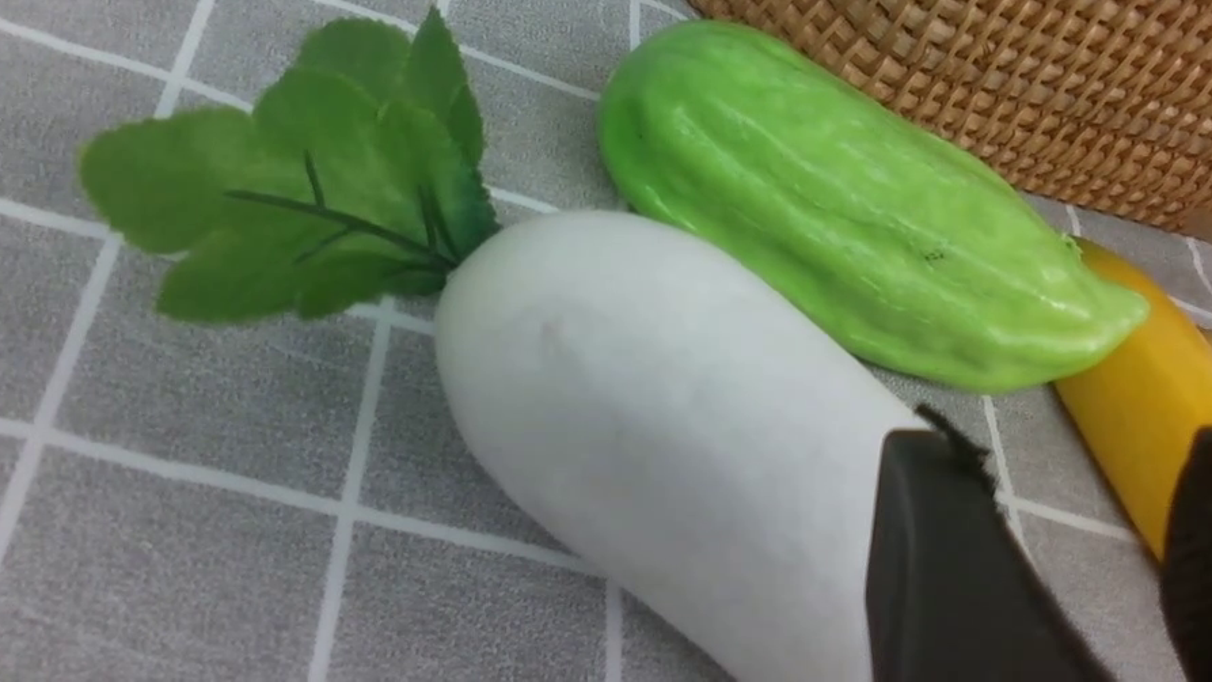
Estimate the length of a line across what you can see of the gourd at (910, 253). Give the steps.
Real size ≈ 13.0 cm
Opposite edges: (622, 63), (1083, 367)
Size in the image = √((1083 - 622)² + (367 - 63)²) = 552 px
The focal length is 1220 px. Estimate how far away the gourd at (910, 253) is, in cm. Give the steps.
Distance = focal length · real size / size in the image = 1220 · 13.0 / 552 = 28.7 cm
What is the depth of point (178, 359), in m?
0.21
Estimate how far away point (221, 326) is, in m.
0.22
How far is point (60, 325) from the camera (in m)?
0.20
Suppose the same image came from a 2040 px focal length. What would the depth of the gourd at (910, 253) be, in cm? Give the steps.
Distance = focal length · real size / size in the image = 2040 · 13.0 / 552 = 48.0 cm
